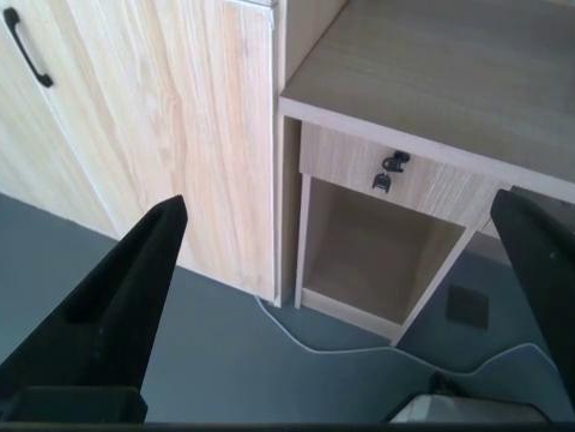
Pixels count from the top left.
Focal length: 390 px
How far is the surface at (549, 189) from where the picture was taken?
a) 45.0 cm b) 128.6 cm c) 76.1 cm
a)

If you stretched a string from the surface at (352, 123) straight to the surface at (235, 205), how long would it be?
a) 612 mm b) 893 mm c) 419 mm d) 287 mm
d)

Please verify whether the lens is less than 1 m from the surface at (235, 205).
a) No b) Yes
b)

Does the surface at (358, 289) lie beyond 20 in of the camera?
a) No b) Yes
b)

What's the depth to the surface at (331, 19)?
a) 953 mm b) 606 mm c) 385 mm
b)

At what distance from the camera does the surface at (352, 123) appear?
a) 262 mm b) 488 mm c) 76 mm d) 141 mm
b)

